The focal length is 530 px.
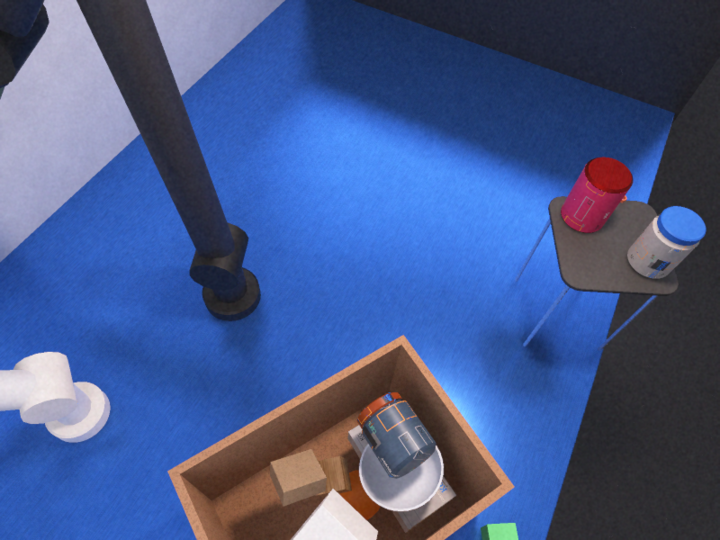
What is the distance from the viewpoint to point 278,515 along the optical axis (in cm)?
87.6

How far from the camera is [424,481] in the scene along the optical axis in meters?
0.795

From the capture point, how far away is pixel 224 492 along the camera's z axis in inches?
35.03

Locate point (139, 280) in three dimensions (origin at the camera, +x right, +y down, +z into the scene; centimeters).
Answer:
(-45.6, 2.1, 110.2)

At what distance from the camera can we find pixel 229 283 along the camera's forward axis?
3.112 feet

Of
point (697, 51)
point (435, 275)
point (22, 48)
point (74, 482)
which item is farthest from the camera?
point (697, 51)

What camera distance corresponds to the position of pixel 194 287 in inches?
43.25

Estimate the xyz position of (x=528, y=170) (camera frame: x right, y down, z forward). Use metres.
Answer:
(0.417, -0.246, 1.313)

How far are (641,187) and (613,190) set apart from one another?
59.1cm

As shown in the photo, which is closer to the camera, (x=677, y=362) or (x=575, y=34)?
(x=575, y=34)

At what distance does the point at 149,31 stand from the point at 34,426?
0.732 meters

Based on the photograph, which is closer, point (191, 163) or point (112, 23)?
point (112, 23)

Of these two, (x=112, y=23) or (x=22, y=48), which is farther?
(x=22, y=48)

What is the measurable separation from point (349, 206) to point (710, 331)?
4.474ft

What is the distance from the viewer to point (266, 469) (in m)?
0.913

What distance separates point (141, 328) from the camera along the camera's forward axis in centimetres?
104.4

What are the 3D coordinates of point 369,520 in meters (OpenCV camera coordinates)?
(0.016, 0.414, 0.877)

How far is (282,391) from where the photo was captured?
0.990 m

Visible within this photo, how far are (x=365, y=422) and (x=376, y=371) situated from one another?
3.95 inches

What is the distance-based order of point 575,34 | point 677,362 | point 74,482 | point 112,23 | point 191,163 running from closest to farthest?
1. point 112,23
2. point 191,163
3. point 74,482
4. point 575,34
5. point 677,362

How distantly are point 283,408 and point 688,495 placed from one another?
4.422 feet

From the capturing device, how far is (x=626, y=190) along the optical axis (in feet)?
2.641

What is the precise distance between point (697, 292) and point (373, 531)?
1659 millimetres
